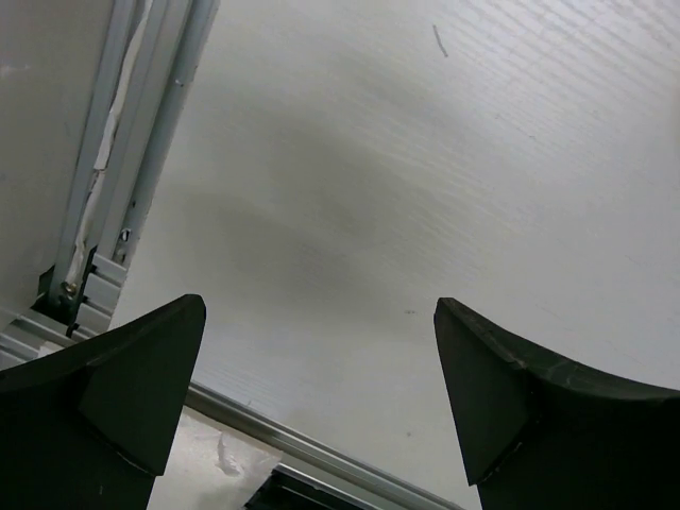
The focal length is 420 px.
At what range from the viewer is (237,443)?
30.6cm

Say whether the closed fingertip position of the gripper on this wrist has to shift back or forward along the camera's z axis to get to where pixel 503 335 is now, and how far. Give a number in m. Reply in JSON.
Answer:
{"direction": "back", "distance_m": 0.046}

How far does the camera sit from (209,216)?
0.733 feet

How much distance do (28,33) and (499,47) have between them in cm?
19.9

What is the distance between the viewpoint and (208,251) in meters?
0.23

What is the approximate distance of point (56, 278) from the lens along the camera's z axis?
286mm

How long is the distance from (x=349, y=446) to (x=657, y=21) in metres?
0.29

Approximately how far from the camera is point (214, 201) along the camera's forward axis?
0.718 ft

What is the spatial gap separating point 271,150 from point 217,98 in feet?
0.11

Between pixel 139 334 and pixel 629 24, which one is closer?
pixel 139 334

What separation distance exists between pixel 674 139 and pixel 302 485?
0.33m

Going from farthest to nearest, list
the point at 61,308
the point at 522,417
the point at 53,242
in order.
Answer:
the point at 61,308 > the point at 53,242 > the point at 522,417

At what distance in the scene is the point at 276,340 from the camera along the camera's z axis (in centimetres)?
26.0

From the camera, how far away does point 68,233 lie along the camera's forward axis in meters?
0.27

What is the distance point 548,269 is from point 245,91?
172 mm

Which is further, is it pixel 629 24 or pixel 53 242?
pixel 53 242

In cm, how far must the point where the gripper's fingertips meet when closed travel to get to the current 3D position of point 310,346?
11.6

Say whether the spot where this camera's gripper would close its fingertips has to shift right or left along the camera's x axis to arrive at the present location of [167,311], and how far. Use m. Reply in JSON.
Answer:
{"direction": "left", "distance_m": 0.044}

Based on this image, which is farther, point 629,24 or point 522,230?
point 522,230

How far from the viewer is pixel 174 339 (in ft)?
0.41

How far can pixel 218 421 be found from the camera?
30.3 cm

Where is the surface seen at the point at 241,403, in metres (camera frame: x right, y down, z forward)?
(-0.064, 0.102, 0.295)

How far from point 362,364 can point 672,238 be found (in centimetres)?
17.3

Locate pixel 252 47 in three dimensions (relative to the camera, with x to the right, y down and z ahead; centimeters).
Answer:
(-3.4, -9.2, 18.0)

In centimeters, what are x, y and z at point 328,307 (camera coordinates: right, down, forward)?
(-0.2, 2.8, 24.2)

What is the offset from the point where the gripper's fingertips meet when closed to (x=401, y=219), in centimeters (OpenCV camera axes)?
(4.0, -3.7, 6.0)

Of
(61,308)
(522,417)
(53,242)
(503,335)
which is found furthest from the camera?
(61,308)
